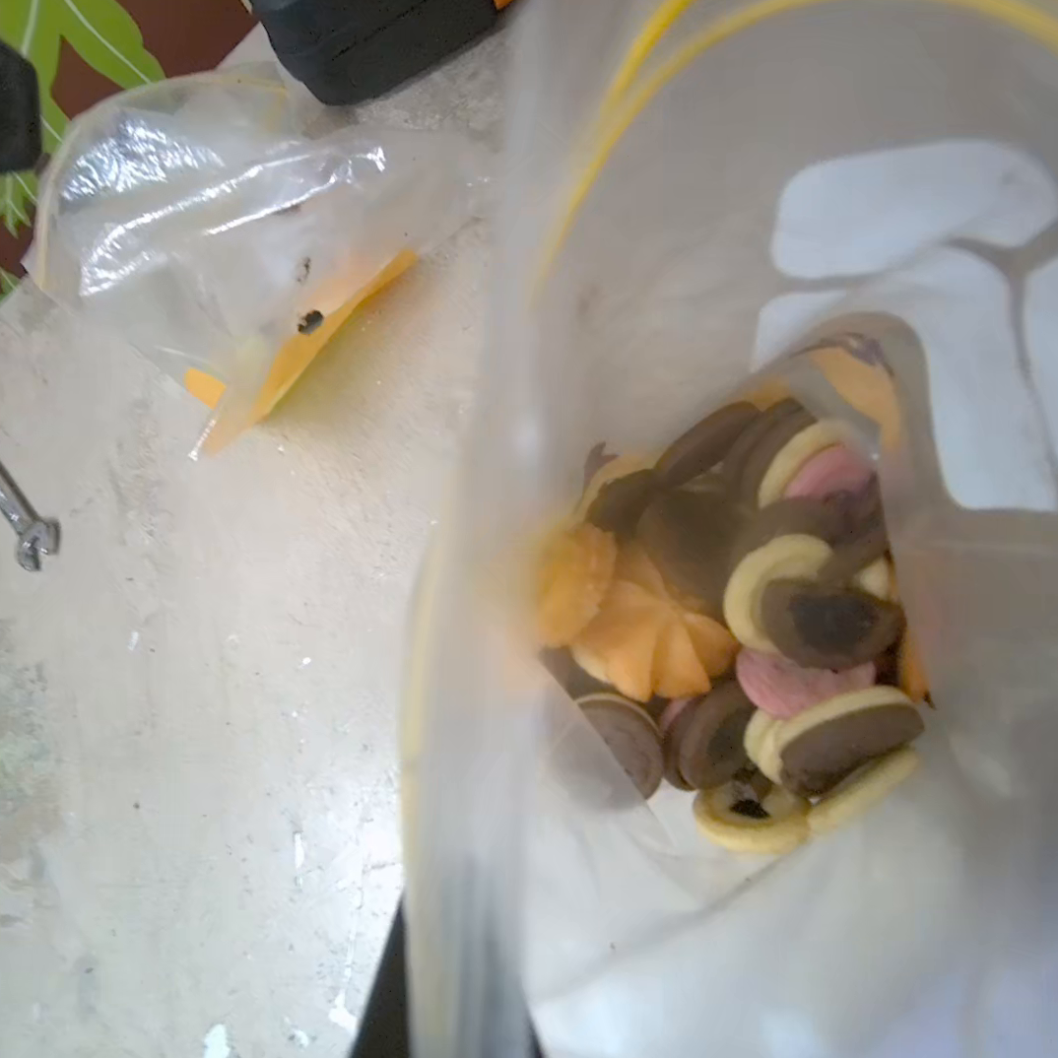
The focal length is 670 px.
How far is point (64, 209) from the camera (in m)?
0.303
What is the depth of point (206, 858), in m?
0.274
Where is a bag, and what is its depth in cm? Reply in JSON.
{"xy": [229, 217], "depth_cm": 25.8}
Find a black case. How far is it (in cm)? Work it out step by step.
Position in the image: (366, 3)
Edge pixels: (258, 18), (496, 18)
Size in the image = 496 - 258 = 238 px
Actual size: about 11.1 cm
Depth = focal length * actual size / size in the image = 670 * 11.1 / 238 = 31.2 cm
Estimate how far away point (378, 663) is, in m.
0.262
